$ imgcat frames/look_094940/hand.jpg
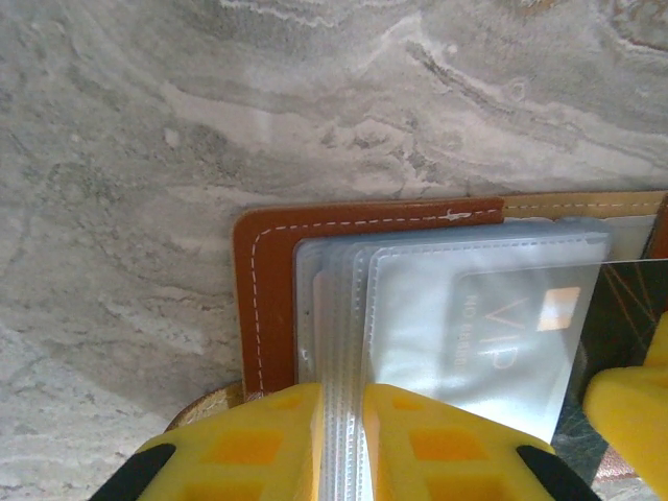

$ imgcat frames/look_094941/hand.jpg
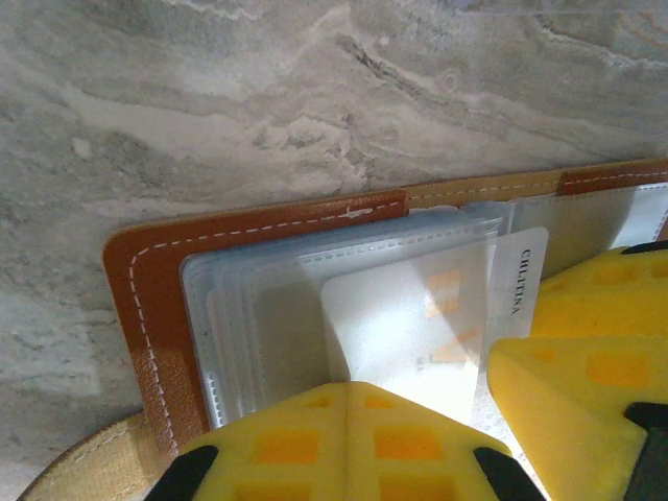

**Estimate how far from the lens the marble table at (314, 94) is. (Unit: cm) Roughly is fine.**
7

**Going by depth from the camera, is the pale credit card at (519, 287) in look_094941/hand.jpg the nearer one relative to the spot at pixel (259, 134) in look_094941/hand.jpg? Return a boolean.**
false

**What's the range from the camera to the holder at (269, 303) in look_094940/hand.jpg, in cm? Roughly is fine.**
8

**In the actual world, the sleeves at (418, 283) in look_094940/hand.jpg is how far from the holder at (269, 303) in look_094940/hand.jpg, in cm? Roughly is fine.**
3

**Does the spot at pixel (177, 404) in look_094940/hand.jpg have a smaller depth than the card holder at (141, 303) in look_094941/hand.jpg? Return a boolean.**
false

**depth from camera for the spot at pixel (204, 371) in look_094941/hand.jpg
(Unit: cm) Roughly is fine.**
8

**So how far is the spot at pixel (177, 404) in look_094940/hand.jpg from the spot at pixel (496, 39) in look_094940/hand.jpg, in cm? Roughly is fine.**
10

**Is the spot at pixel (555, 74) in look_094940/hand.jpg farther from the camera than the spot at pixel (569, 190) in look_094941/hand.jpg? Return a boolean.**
false

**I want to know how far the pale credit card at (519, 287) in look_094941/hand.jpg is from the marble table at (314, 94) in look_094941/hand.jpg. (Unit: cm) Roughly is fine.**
7

